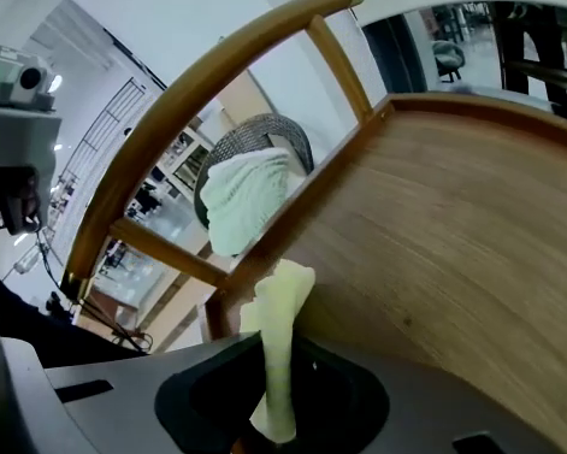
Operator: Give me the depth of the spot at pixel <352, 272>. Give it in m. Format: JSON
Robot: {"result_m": 0.104}
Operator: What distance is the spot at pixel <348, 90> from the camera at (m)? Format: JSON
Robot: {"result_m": 0.152}
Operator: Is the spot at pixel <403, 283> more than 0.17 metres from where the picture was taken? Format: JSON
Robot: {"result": false}
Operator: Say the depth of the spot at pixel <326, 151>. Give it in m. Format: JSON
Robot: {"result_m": 0.688}
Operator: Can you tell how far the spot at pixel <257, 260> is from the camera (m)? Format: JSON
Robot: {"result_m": 0.156}
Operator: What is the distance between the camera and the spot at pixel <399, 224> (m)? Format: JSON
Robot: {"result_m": 0.102}
